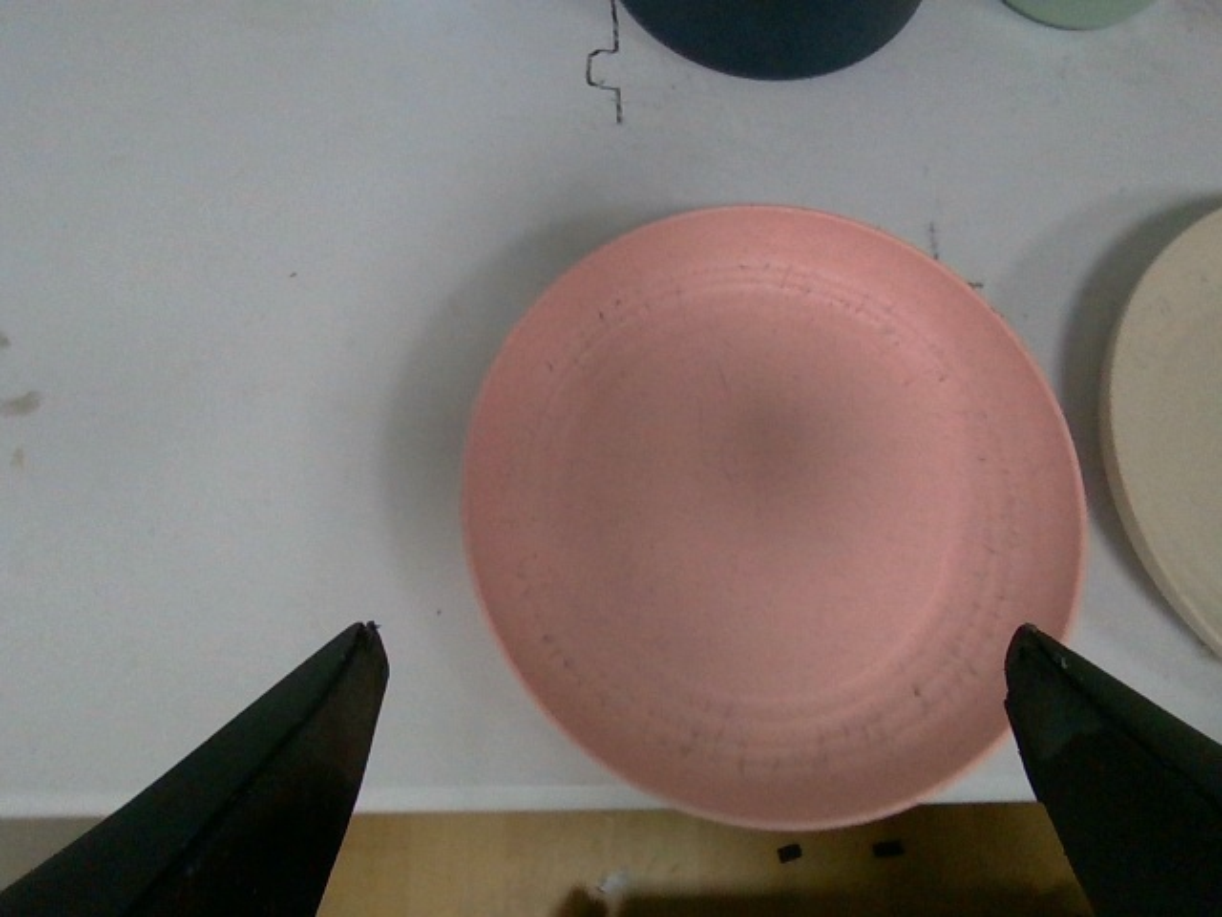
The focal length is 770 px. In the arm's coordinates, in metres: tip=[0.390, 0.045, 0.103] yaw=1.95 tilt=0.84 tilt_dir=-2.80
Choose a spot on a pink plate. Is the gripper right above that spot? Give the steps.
Pink plate: pixel (774, 518)
Going straight down, the gripper lands at: (604, 683)
Gap right in the image ≈ 0.065 m
Gap up in the image ≈ 0.063 m
Image right, in the arm's axes = (cos(yaw), sin(yaw)) = (cos(1.95), sin(1.95)) = (-0.370, 0.929)
Image up, in the arm's axes = (-sin(yaw), cos(yaw)) = (-0.929, -0.370)
Move = gap right × image right + gap up × image up = 0.065 × (-0.370, 0.929) + 0.063 × (-0.929, -0.370) = (-0.083, 0.037) m
New position = tip + move = (0.390, 0.045) + (-0.083, 0.037) = (0.307, 0.082) m
Distance to move = √((-0.083)² + 0.037²) = 0.091 m
Lined up (within 0.02 m)? 0.091 ≥ 0.02, so no
